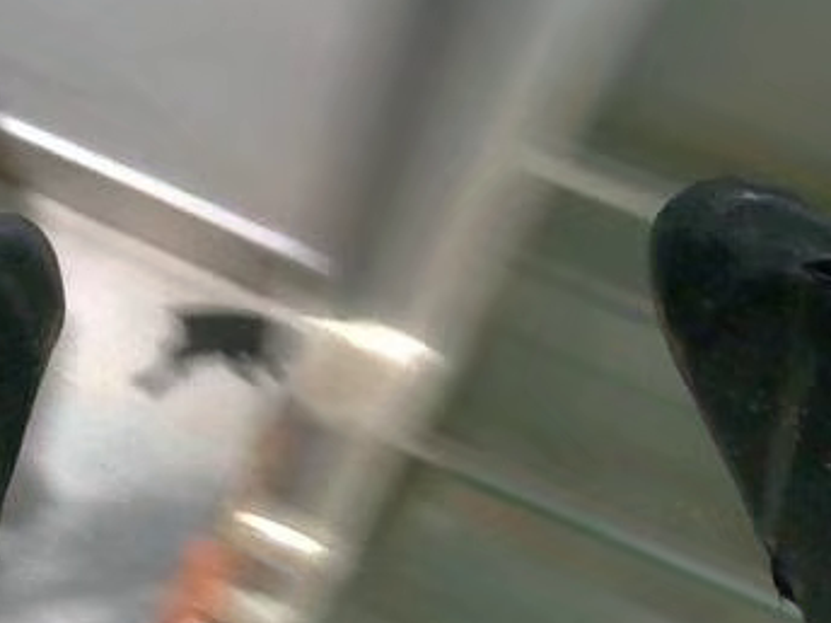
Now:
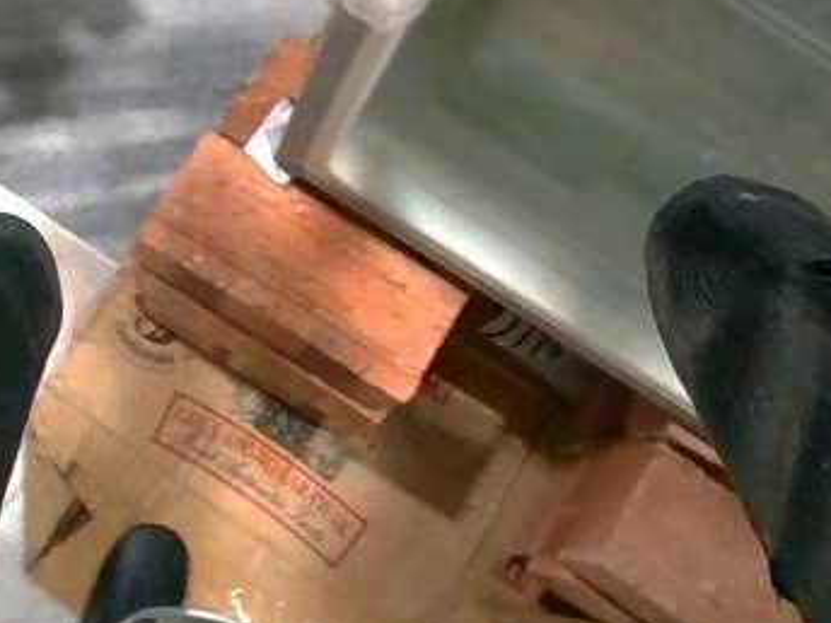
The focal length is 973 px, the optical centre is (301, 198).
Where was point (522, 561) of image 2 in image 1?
out of view
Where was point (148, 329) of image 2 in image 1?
out of view
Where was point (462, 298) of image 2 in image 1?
out of view
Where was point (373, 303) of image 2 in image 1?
out of view
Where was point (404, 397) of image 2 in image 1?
out of view
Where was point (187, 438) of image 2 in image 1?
out of view
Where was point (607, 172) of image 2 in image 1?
out of view
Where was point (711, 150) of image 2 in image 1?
out of view
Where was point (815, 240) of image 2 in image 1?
on the gripper
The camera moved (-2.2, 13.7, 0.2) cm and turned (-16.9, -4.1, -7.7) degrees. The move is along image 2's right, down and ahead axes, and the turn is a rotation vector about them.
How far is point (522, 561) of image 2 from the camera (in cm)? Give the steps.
Match in image 1: out of view, so can't triangulate
Depth ~ 72.2 cm
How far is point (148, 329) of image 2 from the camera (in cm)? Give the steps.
Match in image 1: out of view, so can't triangulate
Depth ~ 75.0 cm
